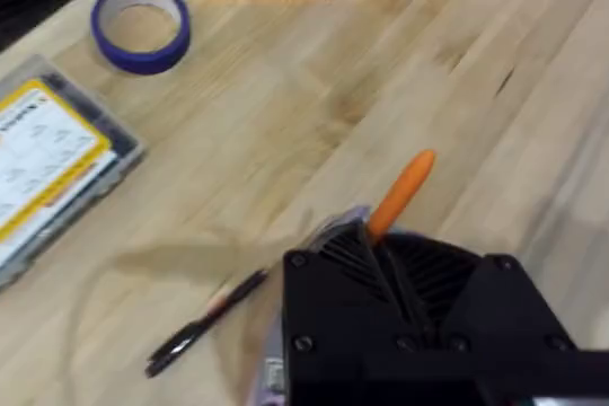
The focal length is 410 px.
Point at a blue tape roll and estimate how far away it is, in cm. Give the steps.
Location: (152, 62)
Endpoints: (94, 37), (190, 37)
Apparent size = 190 - 94 = 96 px
Physical size ~ 9.2 cm
Depth = focal length * physical size / apparent size = 410 * 9.2 / 96 = 39.3 cm
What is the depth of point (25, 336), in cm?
34.0
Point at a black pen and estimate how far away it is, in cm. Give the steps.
Location: (175, 345)
Endpoints: (145, 372), (262, 269)
Apparent size = sqrt((262 - 145)**2 + (372 - 269)**2) = 156 px
Physical size ~ 13.0 cm
Depth = focal length * physical size / apparent size = 410 * 13.0 / 156 = 34.2 cm
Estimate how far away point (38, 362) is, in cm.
33.7
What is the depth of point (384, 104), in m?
0.455
